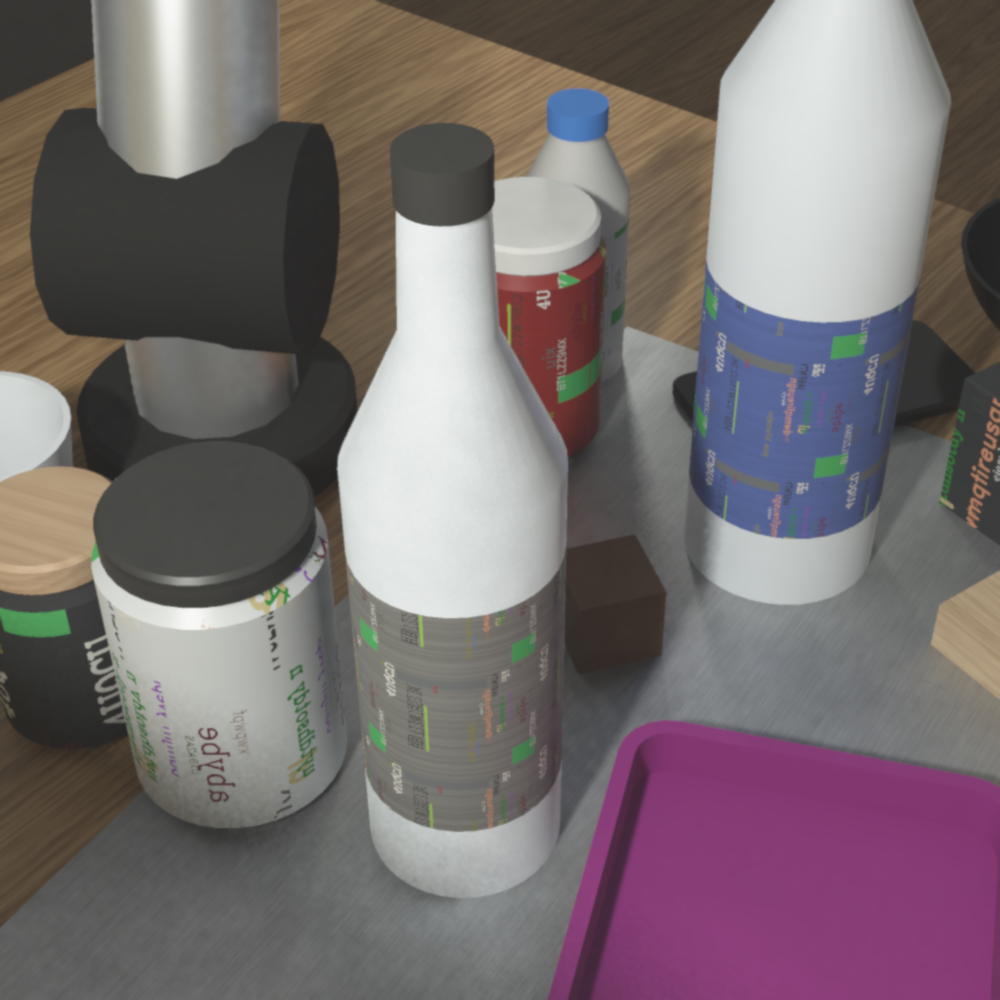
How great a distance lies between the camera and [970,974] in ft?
2.053

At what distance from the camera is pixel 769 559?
76.2 cm

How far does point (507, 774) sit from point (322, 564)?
0.336 feet

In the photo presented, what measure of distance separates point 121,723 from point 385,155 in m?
0.505

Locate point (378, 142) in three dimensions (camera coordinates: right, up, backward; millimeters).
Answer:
(-79, 232, -1110)

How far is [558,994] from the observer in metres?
0.594

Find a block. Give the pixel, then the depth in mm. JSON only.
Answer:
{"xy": [612, 605], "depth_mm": 725}

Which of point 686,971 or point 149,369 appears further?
point 149,369

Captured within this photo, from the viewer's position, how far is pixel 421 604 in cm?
55.8

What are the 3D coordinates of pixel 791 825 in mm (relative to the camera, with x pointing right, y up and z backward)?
(116, -129, -679)

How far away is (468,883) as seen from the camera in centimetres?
65.2

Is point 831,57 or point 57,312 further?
point 57,312

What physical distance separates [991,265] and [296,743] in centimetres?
50.4

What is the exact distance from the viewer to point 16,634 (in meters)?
0.668

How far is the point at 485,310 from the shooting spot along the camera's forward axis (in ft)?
1.691

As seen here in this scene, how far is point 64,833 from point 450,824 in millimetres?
166

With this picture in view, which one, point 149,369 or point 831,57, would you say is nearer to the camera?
point 831,57

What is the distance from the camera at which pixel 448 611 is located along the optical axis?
558 mm
